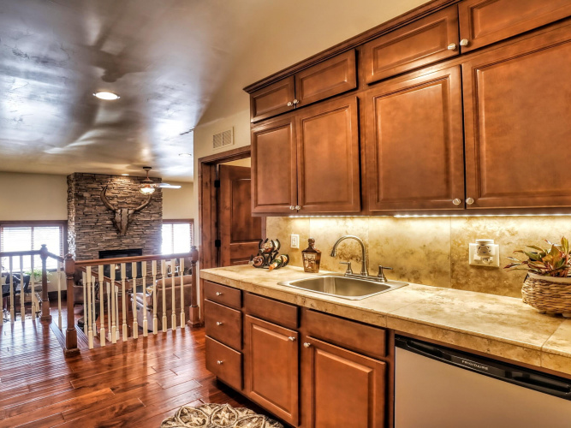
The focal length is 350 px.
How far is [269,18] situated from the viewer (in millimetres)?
1874

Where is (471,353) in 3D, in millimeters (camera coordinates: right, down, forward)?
(670, 508, 1364)

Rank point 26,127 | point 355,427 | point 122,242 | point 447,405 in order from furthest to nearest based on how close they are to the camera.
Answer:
point 122,242, point 26,127, point 355,427, point 447,405

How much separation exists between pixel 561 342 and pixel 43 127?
4.49 metres

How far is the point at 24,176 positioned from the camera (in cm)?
691

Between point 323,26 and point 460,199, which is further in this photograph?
point 323,26

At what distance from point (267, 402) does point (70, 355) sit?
2156 millimetres

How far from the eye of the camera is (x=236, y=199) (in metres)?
4.17

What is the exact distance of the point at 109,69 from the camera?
2.31m

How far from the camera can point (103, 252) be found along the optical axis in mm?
7187

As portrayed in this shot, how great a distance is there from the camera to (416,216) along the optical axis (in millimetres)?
2159

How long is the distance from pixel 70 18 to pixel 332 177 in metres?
1.67

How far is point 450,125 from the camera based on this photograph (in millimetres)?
1721

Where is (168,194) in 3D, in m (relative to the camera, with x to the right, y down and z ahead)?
(-3.17, -0.52, 9.14)

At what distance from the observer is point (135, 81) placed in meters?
2.54

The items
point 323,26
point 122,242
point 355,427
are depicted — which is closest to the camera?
point 355,427

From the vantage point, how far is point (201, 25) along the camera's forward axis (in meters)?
1.86

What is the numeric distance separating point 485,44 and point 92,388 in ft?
10.7

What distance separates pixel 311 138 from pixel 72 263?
8.35 feet

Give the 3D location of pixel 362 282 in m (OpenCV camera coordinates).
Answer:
(0.48, 0.44, 2.29)

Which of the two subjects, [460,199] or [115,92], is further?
[115,92]

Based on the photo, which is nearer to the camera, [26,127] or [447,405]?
[447,405]

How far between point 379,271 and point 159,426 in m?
1.68
